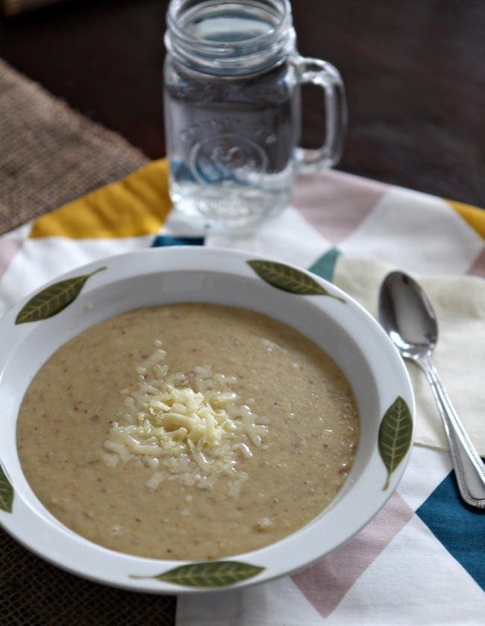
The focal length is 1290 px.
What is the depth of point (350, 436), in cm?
66.6
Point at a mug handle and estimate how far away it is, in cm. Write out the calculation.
Location: (333, 115)
Edges: (324, 61), (324, 167)
Size in pixels = 167 - 61 = 106 px
Physical size ~ 6.9 cm
Depth = focal length * physical size / size in pixels = 1290 * 6.9 / 106 = 84.0 cm
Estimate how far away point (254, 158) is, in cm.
83.1
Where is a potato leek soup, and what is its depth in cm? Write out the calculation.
Location: (187, 431)
Edges: (17, 437), (357, 425)
Size in pixels = sqrt((357 - 17)**2 + (437 - 425)**2) = 340 px
Physical size ~ 17.5 cm
Depth = focal length * physical size / size in pixels = 1290 * 17.5 / 340 = 66.4 cm
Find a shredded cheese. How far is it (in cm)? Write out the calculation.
Location: (183, 426)
Edges: (122, 405), (260, 446)
Size in pixels = sqrt((260 - 122)**2 + (446 - 405)**2) = 144 px
Physical size ~ 7.3 cm
Depth = focal length * physical size / size in pixels = 1290 * 7.3 / 144 = 65.4 cm
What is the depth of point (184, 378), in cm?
69.2
